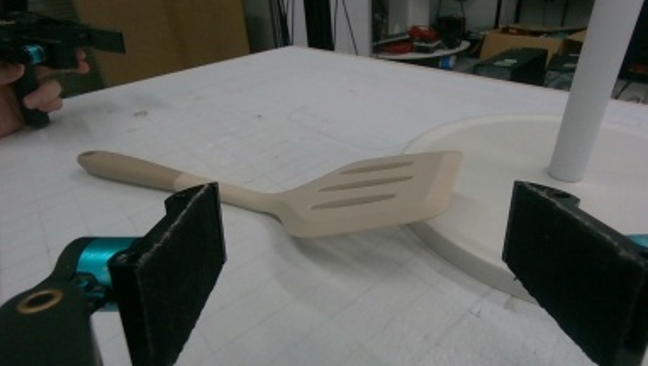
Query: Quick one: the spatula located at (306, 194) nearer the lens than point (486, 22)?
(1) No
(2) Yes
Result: (2)
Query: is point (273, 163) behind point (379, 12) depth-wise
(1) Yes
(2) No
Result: (2)
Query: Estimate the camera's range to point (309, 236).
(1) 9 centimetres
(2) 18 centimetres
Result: (2)
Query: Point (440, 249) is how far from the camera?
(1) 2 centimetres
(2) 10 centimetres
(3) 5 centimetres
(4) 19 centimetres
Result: (4)
